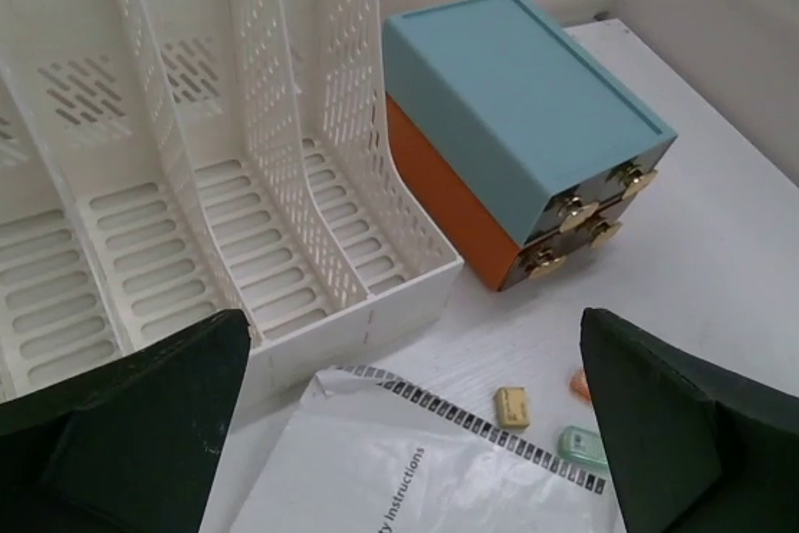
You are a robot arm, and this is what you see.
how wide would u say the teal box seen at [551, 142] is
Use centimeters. Maybe 23.9 centimeters.
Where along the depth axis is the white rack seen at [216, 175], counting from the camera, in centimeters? Approximately 54.2 centimeters.
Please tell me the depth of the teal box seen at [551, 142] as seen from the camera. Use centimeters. It's about 45.0 centimeters away.
